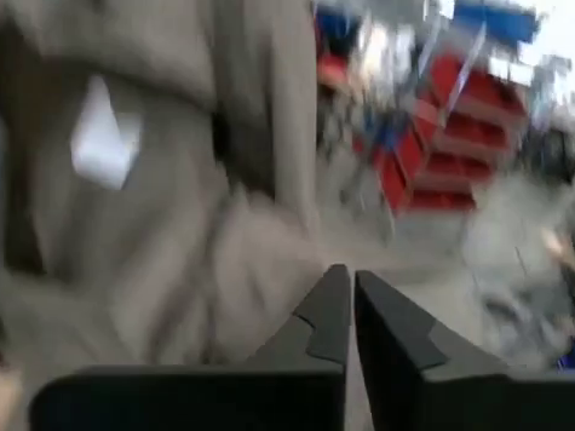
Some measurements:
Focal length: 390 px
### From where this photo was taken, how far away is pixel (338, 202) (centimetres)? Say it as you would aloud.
three hundred eighty-one centimetres

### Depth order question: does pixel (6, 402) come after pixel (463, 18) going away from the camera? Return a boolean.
false

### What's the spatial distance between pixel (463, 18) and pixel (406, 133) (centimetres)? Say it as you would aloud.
ninety-seven centimetres

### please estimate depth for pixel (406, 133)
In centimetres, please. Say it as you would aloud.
three hundred thirty-four centimetres

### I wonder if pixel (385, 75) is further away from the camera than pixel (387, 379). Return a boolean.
true

